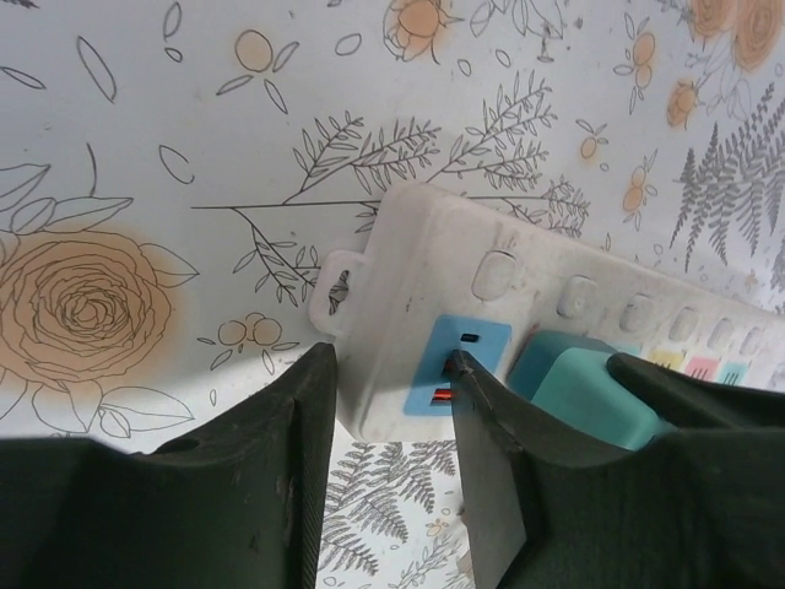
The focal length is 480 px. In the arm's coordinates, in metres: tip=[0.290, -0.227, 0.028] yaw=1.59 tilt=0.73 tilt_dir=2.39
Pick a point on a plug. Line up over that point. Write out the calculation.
Plug: pixel (582, 393)
Spot straight below the gripper: (391, 355)
Gap right in the picture ≈ 0.044 m
Gap up in the picture ≈ -0.008 m
Picture right, in the arm's axes = (cos(yaw), sin(yaw)) = (cos(1.59), sin(1.59)) = (-0.019, 1.000)
Picture up, in the arm's axes = (-sin(yaw), cos(yaw)) = (-1.000, -0.019)
Move = gap right * picture right + gap up * picture up = 0.044 * (-0.019, 1.000) + (-0.008) * (-1.000, -0.019) = (0.007, 0.044) m
New position = tip + move = (0.290, -0.227) + (0.007, 0.044) = (0.297, -0.183) m
Distance to move = sqrt(0.007^2 + 0.044^2) = 0.045 m
Lined up before moving (within 0.02 m)? 0.045 >= 0.02, so no
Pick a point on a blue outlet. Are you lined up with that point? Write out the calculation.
Blue outlet: pixel (488, 340)
Spot straight below the gripper: (391, 355)
Gap right in the picture ≈ 0.029 m
Gap up in the picture ≈ 0.002 m
Picture right, in the arm's axes = (cos(yaw), sin(yaw)) = (cos(1.59), sin(1.59)) = (-0.019, 1.000)
Picture up, in the arm's axes = (-sin(yaw), cos(yaw)) = (-1.000, -0.019)
Move = gap right * picture right + gap up * picture up = 0.029 * (-0.019, 1.000) + 0.002 * (-1.000, -0.019) = (-0.003, 0.029) m
New position = tip + move = (0.290, -0.227) + (-0.003, 0.029) = (0.287, -0.198) m
Distance to move = sqrt((-0.003)^2 + 0.029^2) = 0.029 m
Lined up (within 0.02 m)? 0.029 >= 0.02, so no
